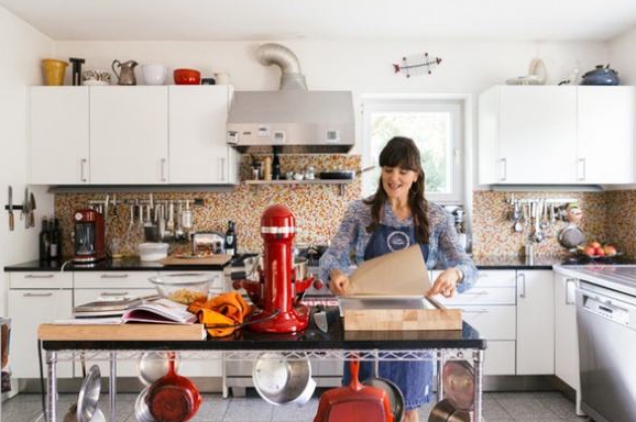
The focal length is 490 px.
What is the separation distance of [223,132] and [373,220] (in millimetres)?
1977

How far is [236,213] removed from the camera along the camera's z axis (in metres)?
4.03

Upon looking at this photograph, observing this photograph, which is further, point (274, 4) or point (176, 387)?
point (274, 4)

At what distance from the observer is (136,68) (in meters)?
3.88

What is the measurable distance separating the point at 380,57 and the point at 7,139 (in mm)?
2819

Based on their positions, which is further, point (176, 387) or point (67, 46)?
point (67, 46)

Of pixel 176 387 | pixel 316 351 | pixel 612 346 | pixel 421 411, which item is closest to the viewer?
pixel 316 351

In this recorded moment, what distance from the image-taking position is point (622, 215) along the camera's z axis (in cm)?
385

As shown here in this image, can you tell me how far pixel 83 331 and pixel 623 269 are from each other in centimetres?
321

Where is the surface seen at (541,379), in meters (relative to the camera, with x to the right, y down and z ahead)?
(1.62, 1.22, 3.56)

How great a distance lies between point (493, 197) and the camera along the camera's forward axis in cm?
403

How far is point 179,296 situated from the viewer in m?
1.53

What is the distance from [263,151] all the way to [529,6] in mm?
2147

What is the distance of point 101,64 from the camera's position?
3983mm

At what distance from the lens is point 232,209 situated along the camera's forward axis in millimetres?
4027

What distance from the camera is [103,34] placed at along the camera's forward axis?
12.6 ft

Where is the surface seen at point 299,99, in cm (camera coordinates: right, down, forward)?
(-14, -83, 364)

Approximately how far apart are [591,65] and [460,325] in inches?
140

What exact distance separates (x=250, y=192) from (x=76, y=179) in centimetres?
130

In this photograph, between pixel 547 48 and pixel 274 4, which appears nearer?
pixel 274 4

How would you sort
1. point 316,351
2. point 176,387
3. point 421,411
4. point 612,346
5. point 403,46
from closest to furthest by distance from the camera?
point 316,351 → point 176,387 → point 612,346 → point 421,411 → point 403,46

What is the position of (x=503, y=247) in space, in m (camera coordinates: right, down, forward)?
(1.52, 0.30, 4.03)

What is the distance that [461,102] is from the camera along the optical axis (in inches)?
165
